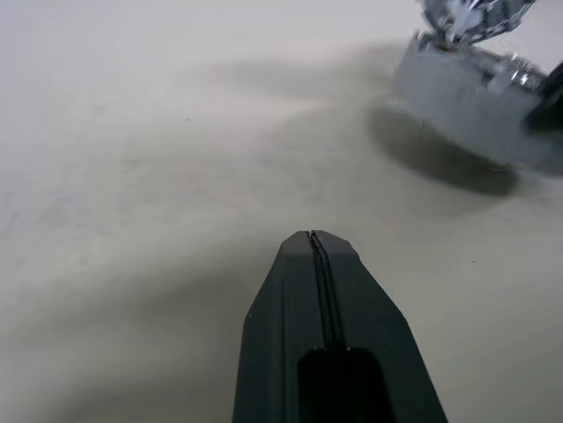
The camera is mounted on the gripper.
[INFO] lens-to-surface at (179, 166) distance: 16 cm.
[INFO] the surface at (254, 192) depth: 16 cm.
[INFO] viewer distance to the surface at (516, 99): 13 cm.
